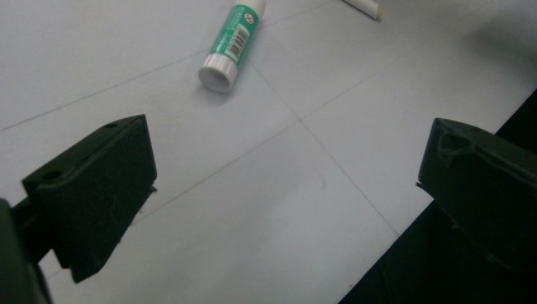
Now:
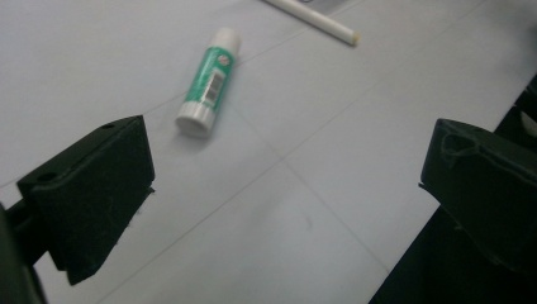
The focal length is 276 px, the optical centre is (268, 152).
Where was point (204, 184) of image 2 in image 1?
[223, 136]
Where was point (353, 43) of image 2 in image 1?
[377, 18]
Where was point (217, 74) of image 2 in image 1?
[242, 30]
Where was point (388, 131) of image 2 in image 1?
[406, 104]
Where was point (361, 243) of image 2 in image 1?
[373, 207]
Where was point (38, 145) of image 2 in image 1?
[64, 84]
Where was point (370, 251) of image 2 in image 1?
[381, 215]
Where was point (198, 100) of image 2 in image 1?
[222, 53]
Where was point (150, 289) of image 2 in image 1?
[166, 227]
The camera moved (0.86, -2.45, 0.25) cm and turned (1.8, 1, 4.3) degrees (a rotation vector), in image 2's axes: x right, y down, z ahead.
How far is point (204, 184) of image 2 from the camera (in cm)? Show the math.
Match in image 1: (223, 136)
Lens distortion: small
Without the rotation = (223, 136) rotated by (-1.8, -1, -4.3) degrees = (217, 148)
Parallax in y = 148 - 184 = -36 px
Pixels from centre = 148 - 152 = -4 px
Depth = (focal length × move down - pixels from centre × move ahead) / parallax = (276 × (-2.45) - (-4) × 0.25) / (-36) = (-676.2 - (-1)) / (-36) = -675.2 / (-36) = 18.8 cm
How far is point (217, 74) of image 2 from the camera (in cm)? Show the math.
Match in image 1: (242, 30)
Lens distortion: small
Without the rotation = (242, 30) rotated by (-1.8, -1, -4.3) degrees = (229, 42)
Parallax in y = 42 - 74 = -32 px
Pixels from centre = 42 - 152 = -110 px
Depth = (focal length × move down - pixels from centre × move ahead) / parallax = (276 × (-2.45) - (-110) × 0.25) / (-32) = (-676.2 - (-27.5)) / (-32) = -648.7 / (-32) = 20.3 cm
